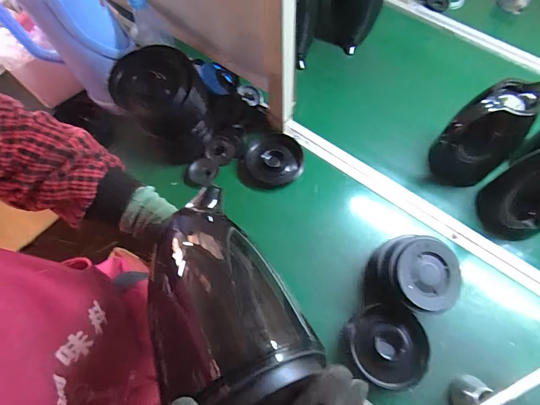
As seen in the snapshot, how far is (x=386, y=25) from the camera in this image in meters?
0.807

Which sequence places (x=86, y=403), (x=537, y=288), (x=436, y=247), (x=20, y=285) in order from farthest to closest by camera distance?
(x=537, y=288) > (x=436, y=247) > (x=86, y=403) > (x=20, y=285)

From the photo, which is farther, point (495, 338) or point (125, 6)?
point (125, 6)

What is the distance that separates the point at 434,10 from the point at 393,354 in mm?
869

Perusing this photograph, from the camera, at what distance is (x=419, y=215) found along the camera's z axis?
61.0 centimetres

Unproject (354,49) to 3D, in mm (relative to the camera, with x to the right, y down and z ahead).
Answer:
(221, -396, 804)

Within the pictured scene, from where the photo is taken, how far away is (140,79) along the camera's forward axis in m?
0.527

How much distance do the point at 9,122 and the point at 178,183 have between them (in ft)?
1.099

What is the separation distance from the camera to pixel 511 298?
542mm

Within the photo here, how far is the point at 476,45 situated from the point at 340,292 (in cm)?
70.1

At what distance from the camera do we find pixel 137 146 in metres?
0.804

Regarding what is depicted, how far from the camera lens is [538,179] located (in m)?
0.500

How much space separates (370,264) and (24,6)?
74.1 cm

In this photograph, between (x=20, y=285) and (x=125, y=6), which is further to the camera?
(x=125, y=6)

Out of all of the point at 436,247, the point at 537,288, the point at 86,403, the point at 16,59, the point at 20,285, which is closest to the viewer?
the point at 20,285

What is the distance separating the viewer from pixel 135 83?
52.6cm

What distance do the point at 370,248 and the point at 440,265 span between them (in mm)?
133

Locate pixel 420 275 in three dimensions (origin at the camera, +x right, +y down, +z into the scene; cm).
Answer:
(23.7, 11.5, 48.7)

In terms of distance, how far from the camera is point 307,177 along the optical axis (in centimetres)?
66.4

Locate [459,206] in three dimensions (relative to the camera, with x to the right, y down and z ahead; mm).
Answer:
(395, 8, 637)

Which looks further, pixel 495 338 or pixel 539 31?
pixel 539 31

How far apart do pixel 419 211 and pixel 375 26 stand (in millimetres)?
507

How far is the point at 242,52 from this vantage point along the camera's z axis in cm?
64.6
